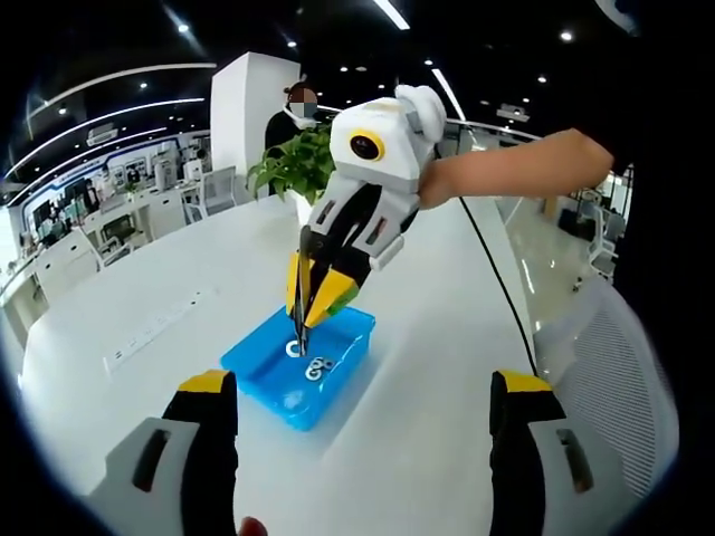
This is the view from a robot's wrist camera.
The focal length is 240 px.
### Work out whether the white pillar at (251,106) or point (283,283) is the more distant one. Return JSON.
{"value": "white pillar at (251,106)"}

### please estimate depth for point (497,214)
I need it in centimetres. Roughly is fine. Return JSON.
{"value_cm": 101}

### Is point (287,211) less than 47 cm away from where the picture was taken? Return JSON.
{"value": false}

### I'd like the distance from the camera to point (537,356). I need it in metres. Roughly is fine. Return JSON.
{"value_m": 0.30}

